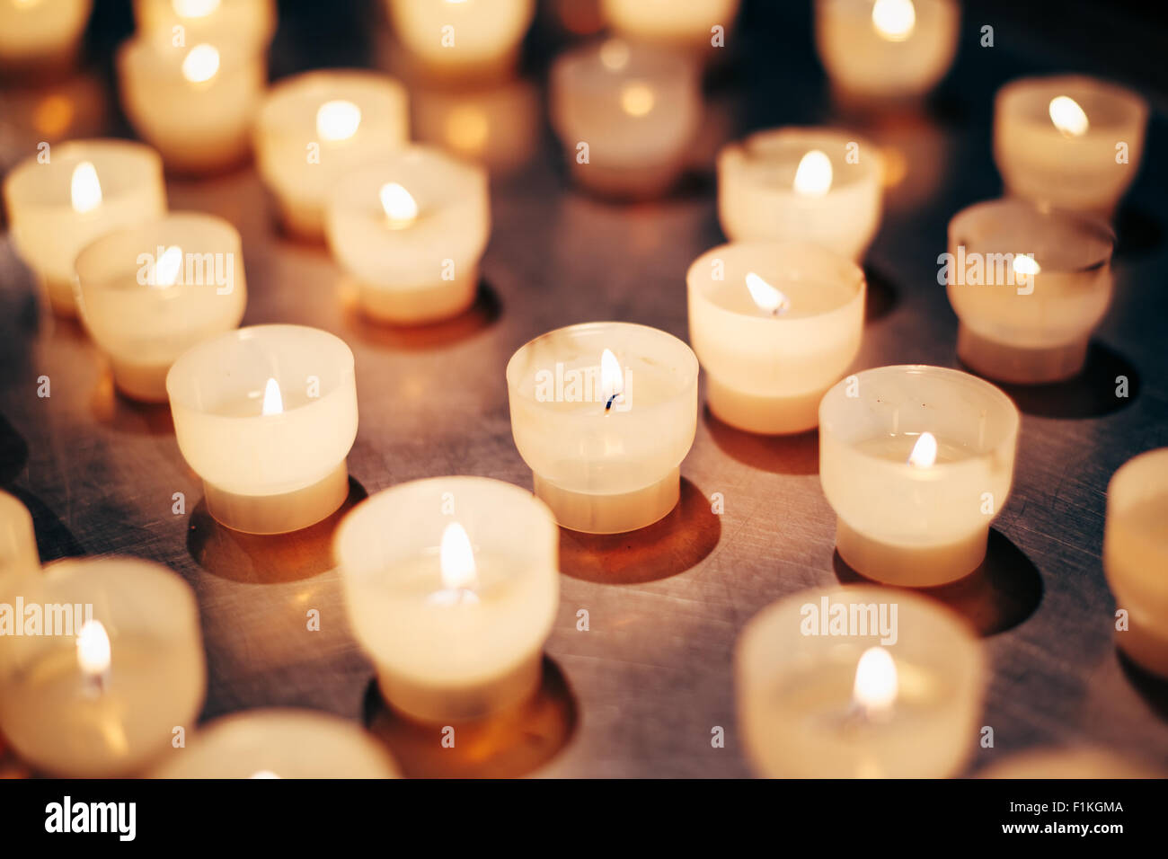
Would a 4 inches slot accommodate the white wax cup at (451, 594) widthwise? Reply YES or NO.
YES
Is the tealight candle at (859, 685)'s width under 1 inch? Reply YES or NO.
NO
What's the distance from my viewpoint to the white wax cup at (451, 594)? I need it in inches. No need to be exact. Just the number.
20
